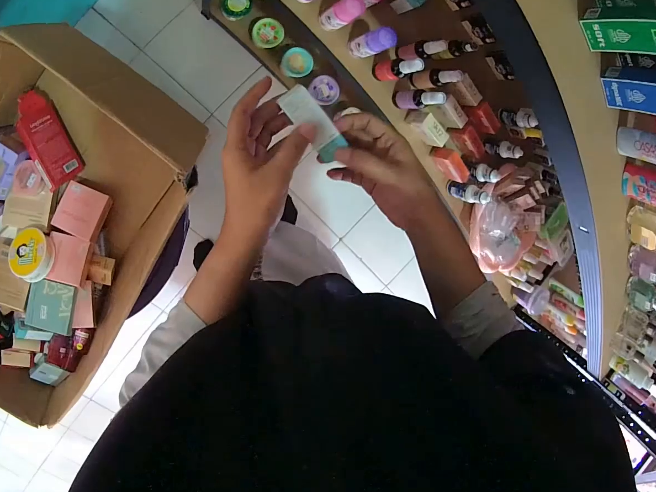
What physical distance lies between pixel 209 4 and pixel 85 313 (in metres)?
0.803

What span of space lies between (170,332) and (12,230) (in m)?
0.425

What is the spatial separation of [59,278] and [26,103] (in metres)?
0.294

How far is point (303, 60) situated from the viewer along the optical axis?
78.0cm

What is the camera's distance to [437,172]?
2.186 feet

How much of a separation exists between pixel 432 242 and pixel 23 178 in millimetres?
582

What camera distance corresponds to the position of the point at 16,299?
1.234 ft

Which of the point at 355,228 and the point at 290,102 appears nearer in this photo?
the point at 290,102

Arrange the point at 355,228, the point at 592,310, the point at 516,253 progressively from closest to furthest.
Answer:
the point at 592,310 < the point at 516,253 < the point at 355,228

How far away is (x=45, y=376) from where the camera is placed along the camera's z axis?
0.441 metres

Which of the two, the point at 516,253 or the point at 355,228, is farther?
the point at 355,228

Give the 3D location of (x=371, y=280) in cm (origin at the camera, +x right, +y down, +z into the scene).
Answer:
(16.8, 13.1, 129.1)

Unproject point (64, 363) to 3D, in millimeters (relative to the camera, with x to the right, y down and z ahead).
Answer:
(-458, 211, 438)

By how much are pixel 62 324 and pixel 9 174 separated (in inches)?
10.09

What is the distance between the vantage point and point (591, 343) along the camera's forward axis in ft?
1.633

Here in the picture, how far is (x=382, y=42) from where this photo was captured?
0.432m

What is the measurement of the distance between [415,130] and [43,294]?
0.702 m

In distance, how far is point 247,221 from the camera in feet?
0.892

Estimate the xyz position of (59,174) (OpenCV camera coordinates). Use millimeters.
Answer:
(-400, -110, 385)

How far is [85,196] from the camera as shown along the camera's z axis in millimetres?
422

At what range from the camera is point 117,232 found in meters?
0.500

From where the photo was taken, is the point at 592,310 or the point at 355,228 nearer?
the point at 592,310

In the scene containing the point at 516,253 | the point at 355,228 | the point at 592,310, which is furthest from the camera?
the point at 355,228
